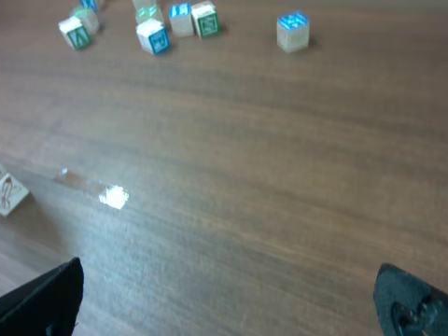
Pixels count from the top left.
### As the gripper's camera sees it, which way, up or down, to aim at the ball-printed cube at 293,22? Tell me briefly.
Up, in the camera frame.

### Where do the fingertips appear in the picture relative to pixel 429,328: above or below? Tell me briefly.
In the picture, the fingertips are above pixel 429,328.

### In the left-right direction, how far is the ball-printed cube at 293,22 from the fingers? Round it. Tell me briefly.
Just about 7 centimetres right.

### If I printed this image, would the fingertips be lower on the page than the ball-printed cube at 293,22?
Yes.

